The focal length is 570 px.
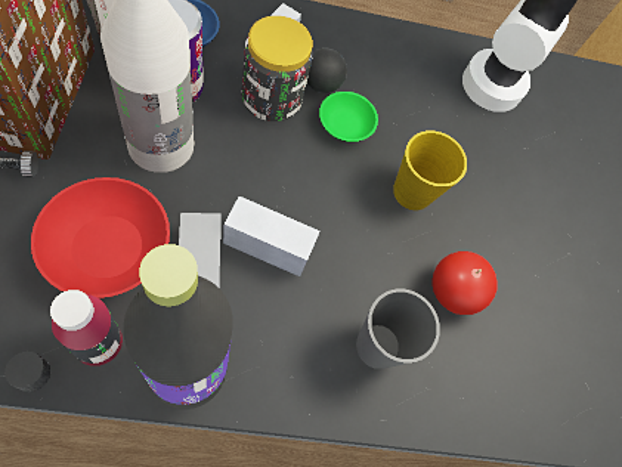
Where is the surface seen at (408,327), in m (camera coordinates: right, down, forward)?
(0.102, 0.098, 0.593)

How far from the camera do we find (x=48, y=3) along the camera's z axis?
1.823ft

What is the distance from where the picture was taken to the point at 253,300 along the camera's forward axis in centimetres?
61.9

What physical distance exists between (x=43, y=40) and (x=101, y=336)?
0.301 meters

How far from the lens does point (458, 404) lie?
0.610 metres

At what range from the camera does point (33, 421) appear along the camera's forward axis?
1.238 metres

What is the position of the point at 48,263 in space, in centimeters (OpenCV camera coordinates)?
(-26.2, 3.0, 57.6)

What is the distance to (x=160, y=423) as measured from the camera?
56.5 centimetres

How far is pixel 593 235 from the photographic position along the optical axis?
72.1cm

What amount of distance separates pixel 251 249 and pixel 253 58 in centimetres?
21.3

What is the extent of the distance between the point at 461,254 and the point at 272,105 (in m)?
0.282

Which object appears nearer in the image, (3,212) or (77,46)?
(3,212)

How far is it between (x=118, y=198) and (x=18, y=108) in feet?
0.431

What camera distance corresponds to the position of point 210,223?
600 millimetres

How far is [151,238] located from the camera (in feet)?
2.020
